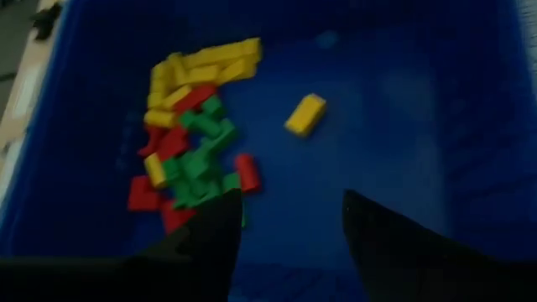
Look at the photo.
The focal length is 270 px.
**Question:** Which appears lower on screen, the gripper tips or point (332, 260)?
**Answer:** point (332, 260)

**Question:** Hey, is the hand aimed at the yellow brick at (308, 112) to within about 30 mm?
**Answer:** no

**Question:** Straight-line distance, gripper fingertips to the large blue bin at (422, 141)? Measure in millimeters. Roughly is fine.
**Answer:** 347 mm

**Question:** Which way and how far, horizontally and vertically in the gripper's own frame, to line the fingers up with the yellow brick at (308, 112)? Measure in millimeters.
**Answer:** 48 mm right, 31 mm down

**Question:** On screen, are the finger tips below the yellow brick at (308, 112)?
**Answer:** yes

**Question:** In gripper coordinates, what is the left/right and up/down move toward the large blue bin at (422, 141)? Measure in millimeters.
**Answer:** 206 mm right, 60 mm down

